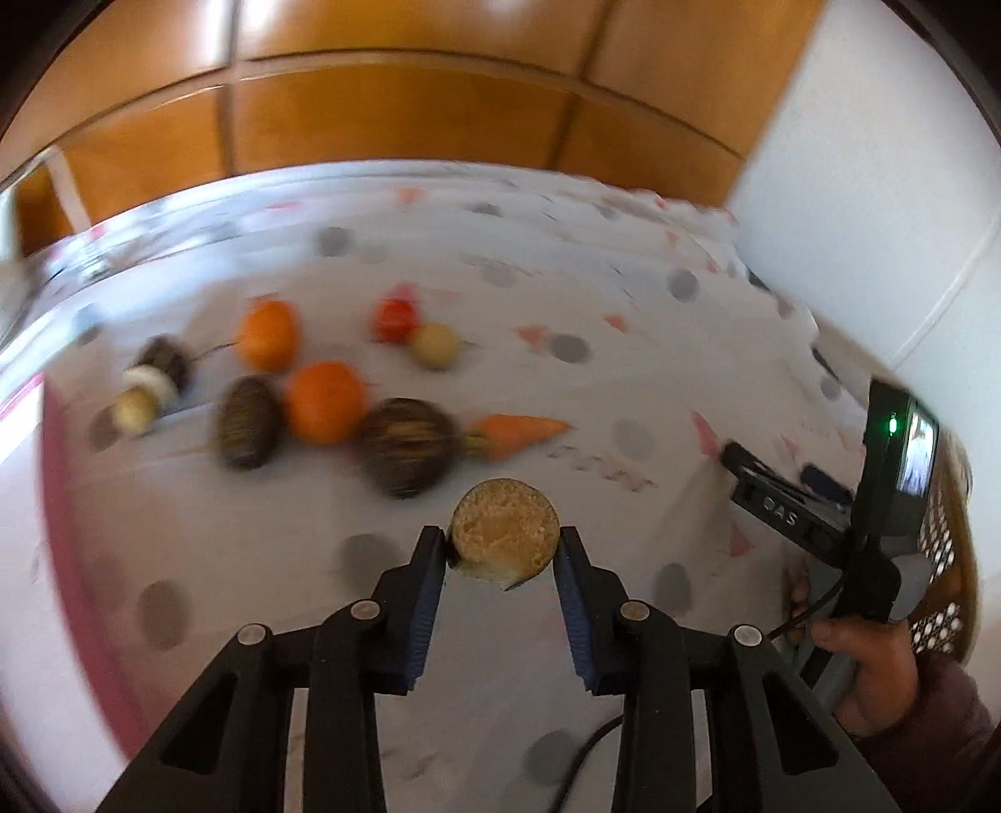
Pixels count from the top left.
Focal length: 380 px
The round tan fruit has a width of 1.2 in.
The segment joining the tabletop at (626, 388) and the round tan fruit at (505, 532) has a length of 6.8 in.
Comparing the tabletop and the round tan fruit, the more distant object is the tabletop.
